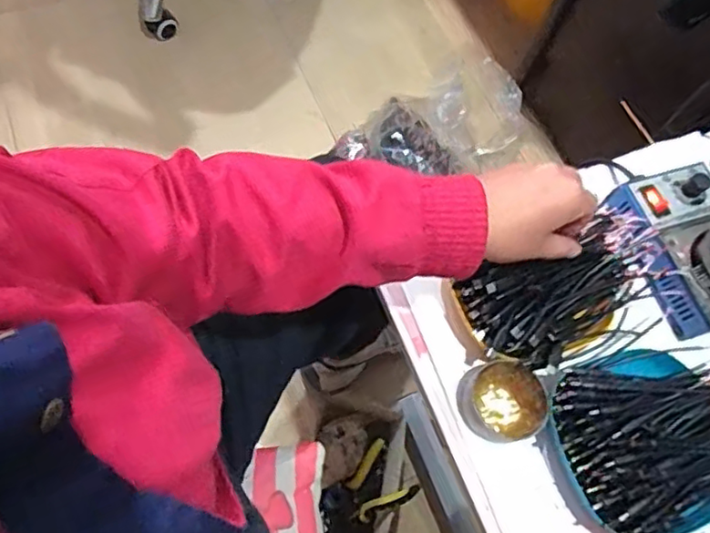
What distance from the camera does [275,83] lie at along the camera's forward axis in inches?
49.24

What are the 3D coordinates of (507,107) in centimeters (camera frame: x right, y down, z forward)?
(26.0, -27.5, 106.6)

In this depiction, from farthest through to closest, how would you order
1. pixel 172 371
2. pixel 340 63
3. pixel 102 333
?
1. pixel 340 63
2. pixel 172 371
3. pixel 102 333

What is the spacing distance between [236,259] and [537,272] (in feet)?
0.819

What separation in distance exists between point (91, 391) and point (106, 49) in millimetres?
1175

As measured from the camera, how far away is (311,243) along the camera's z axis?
40.6 centimetres

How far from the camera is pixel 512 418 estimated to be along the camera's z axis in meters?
0.518

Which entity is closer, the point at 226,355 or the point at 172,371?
the point at 172,371

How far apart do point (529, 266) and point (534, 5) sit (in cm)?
110.4

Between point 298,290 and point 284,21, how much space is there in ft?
3.405

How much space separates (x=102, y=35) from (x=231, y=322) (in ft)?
3.018

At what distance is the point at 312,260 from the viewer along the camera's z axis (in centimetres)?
41.2

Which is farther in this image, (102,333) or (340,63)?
(340,63)

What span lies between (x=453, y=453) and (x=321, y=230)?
22.9cm

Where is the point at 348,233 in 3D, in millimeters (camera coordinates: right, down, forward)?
(-5, -22, 407)

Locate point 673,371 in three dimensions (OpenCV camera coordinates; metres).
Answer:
(0.264, 0.087, 0.532)

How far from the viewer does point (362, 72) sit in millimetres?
1352

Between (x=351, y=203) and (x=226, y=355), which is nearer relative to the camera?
(x=351, y=203)

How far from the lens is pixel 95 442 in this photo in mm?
249

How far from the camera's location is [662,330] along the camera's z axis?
22.71 inches

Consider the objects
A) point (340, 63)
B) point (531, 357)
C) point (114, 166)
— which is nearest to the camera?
point (114, 166)

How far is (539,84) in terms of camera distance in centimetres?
121.7

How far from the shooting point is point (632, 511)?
45.9 centimetres
